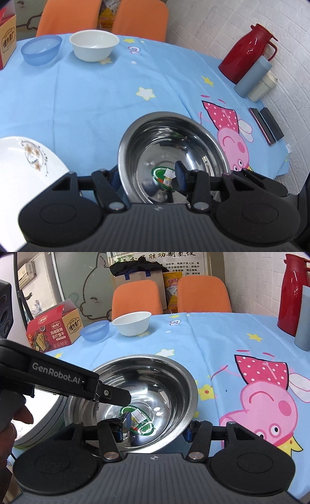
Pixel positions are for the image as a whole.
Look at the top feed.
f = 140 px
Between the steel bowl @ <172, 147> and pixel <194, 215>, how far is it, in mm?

141 mm

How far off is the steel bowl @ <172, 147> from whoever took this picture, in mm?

194 mm

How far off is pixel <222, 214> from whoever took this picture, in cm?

5.1 cm

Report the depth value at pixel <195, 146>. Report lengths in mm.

194 mm

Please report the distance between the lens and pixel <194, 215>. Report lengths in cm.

5.4 cm

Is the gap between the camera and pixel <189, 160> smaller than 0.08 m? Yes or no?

No

